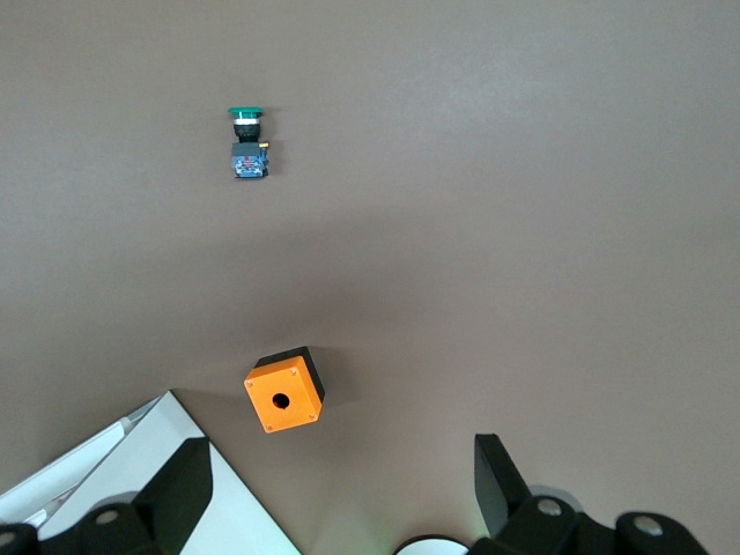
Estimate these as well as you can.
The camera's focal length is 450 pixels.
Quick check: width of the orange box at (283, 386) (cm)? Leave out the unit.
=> 8.7
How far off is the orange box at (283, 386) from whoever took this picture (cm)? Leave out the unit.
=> 54.6
